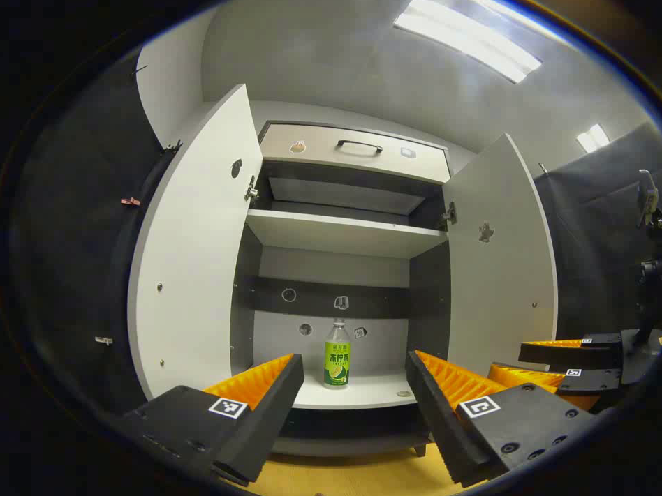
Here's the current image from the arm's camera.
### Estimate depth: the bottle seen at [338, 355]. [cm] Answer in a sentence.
Its depth is about 46.3 cm.

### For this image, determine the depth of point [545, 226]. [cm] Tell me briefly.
Looks like 20.9 cm.

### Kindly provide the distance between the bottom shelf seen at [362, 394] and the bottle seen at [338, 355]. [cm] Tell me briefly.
Close to 13.5 cm.

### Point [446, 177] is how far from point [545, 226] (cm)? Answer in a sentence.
It comes to 36.5 cm.

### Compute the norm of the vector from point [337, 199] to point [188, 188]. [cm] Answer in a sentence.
It comes to 52.6 cm.

